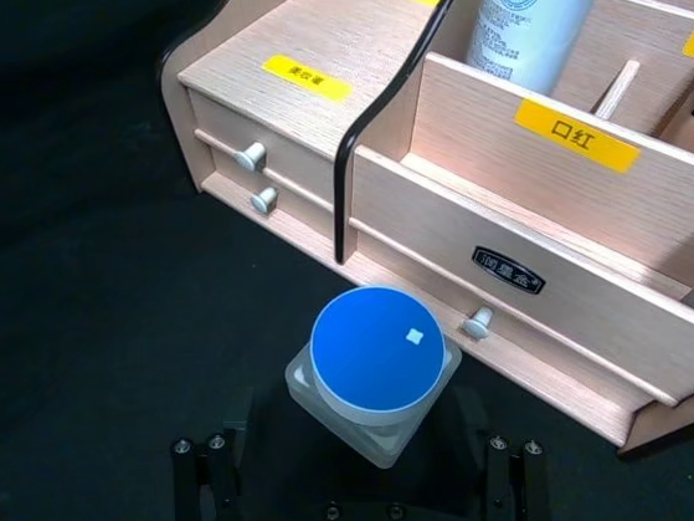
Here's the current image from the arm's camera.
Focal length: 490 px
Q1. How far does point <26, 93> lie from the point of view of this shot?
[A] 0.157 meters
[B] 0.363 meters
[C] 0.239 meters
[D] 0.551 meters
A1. [B] 0.363 meters

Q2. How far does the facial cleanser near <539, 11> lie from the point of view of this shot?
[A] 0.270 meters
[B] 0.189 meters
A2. [B] 0.189 meters

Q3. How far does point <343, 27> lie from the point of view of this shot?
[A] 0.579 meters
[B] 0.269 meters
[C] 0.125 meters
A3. [B] 0.269 meters

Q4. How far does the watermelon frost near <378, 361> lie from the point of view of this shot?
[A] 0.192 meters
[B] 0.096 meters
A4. [A] 0.192 meters

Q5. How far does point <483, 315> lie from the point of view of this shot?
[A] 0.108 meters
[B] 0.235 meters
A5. [B] 0.235 meters

